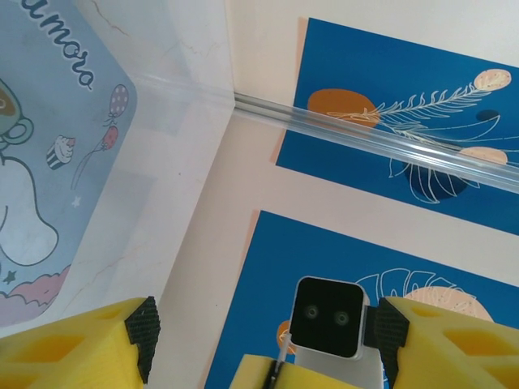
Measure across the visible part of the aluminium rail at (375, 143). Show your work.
True span ≈ 5.3 cm
Endpoints: (373, 153), (380, 130)
Span in the image = √((380 − 373)² + (153 − 130)²) = 24 px
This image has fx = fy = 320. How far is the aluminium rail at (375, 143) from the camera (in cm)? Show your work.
Depth = focal length × true span / span in the image = 320 × 5.3 / 24 = 70.7 cm
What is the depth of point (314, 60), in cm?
58.9
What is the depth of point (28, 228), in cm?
13.0
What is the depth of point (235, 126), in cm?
76.1
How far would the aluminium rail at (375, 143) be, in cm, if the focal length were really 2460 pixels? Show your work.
Depth = focal length × true span / span in the image = 2460 × 5.3 / 24 = 543.2 cm
